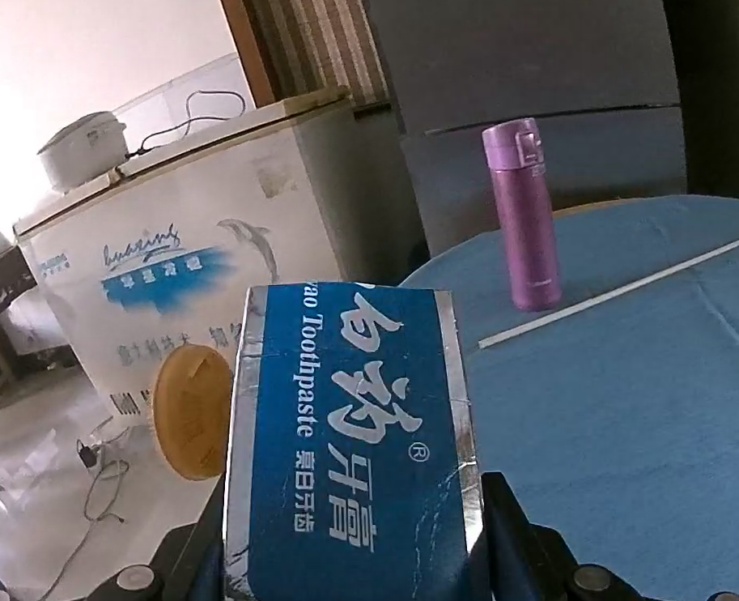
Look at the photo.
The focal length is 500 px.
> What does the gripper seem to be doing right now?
Holding a toothpaste box
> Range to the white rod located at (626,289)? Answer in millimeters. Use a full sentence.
From the lens, the white rod located at (626,289) is about 561 mm away.
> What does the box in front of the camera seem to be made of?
It seems to be made of thin printed cardboard with a shiny silver finish.
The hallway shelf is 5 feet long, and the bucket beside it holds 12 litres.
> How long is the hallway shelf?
The hallway shelf is 5 feet long.
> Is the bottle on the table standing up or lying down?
It is standing upright.
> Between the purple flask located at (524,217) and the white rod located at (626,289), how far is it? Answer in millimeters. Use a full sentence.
A straight line from the white rod located at (626,289) to the purple flask located at (524,217) would be 167 mm long.
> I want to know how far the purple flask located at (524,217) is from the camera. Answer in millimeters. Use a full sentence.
In camera coordinates, the purple flask located at (524,217) has a depth of 532 mm.
